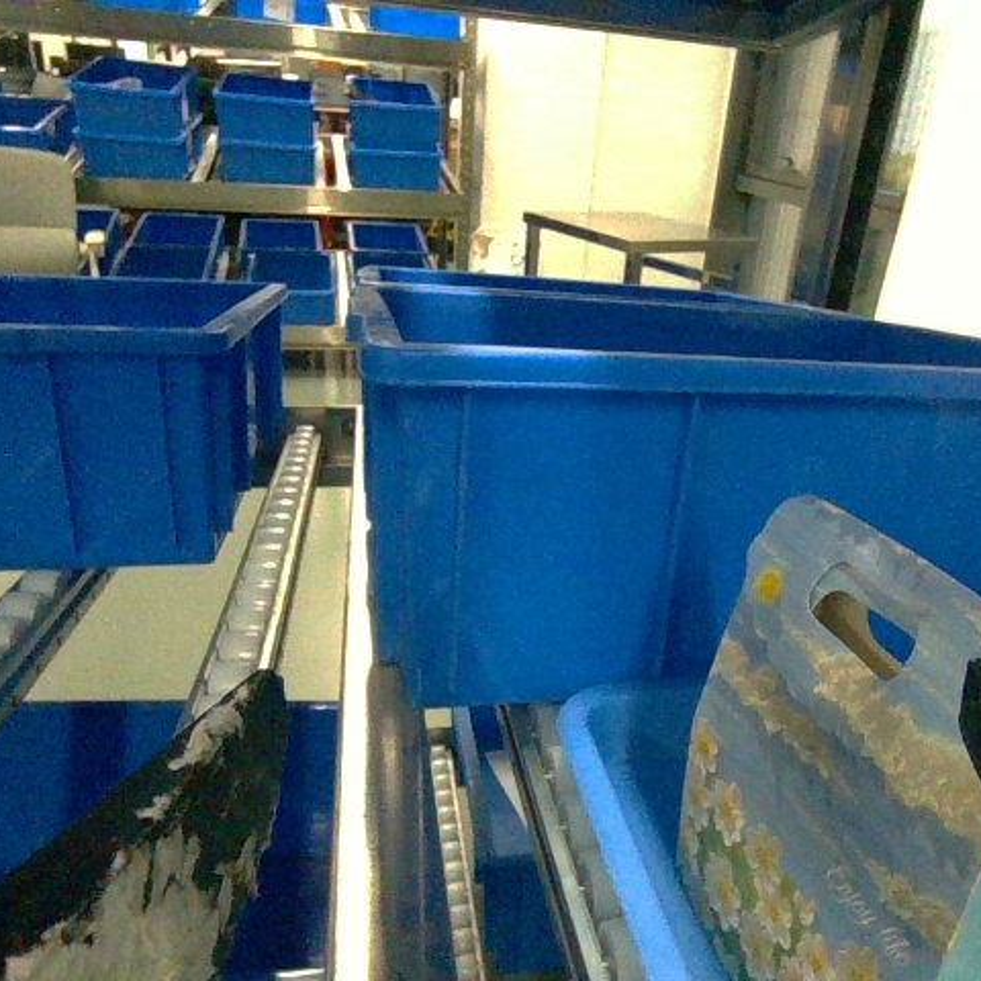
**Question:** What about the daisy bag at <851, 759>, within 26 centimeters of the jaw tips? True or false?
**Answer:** true

